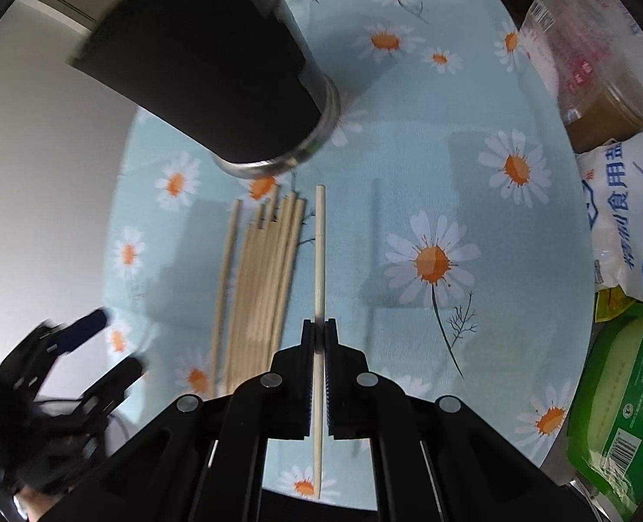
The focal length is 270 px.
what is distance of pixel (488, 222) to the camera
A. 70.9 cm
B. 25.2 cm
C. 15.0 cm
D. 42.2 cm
C. 15.0 cm
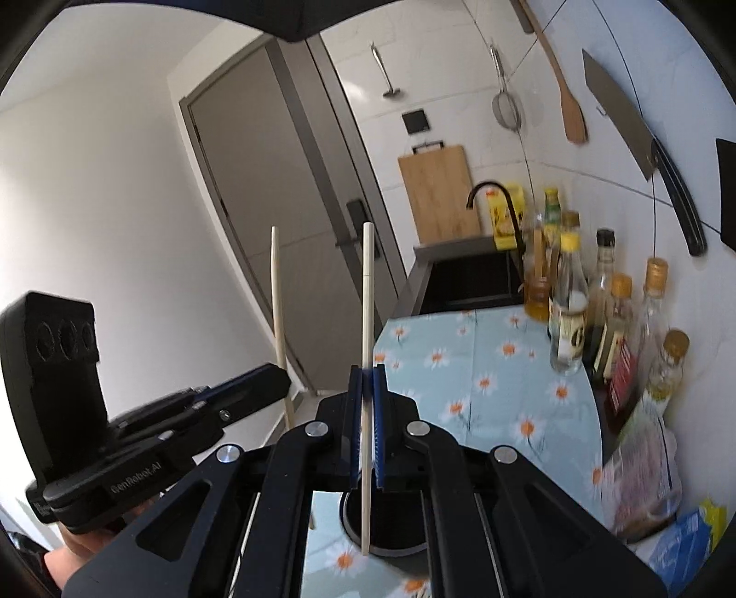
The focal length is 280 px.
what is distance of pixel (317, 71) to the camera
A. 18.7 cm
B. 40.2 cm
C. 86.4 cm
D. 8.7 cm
C. 86.4 cm
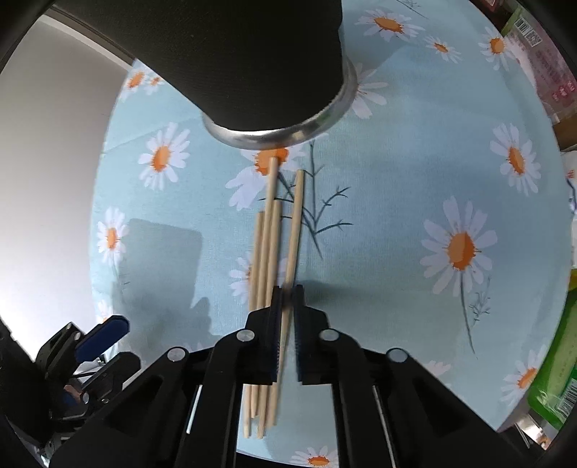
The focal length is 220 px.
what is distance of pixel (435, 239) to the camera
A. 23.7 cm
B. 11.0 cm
B. 11.0 cm
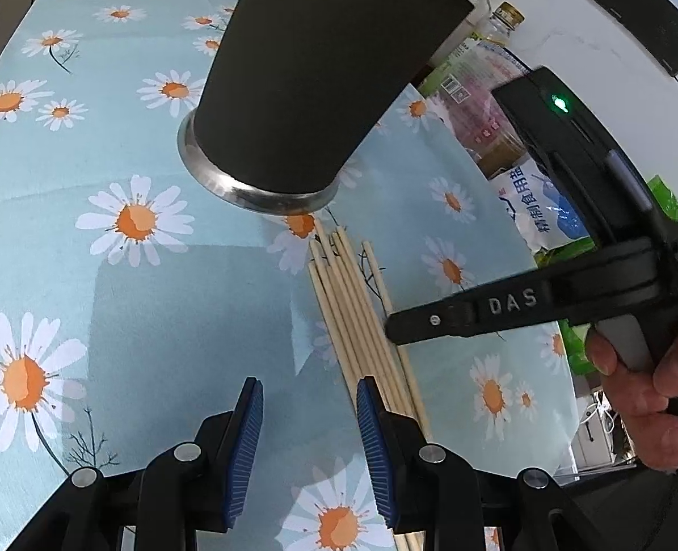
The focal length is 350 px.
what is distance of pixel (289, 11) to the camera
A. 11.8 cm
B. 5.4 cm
A. 11.8 cm
